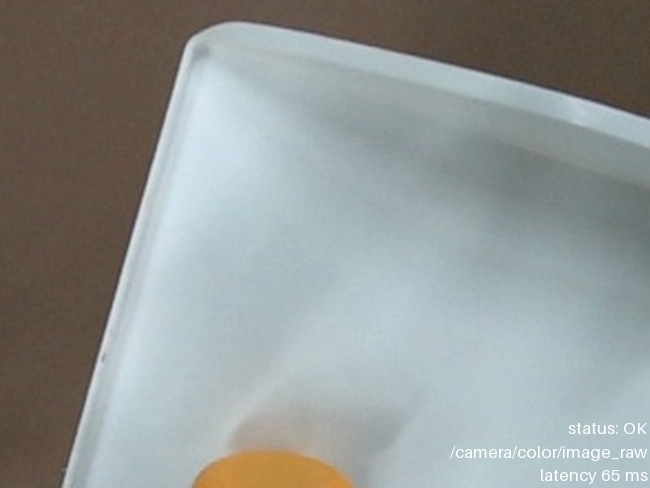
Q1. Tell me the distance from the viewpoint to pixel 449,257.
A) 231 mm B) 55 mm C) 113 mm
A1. A) 231 mm

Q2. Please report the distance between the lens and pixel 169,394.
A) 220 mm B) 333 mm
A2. A) 220 mm

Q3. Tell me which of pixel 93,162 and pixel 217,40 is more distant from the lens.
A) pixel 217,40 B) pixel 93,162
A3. B) pixel 93,162

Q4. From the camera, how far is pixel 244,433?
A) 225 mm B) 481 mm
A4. A) 225 mm

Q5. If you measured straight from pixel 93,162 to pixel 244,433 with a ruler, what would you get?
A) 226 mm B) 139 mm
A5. A) 226 mm

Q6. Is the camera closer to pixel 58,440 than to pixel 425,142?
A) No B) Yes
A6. A) No

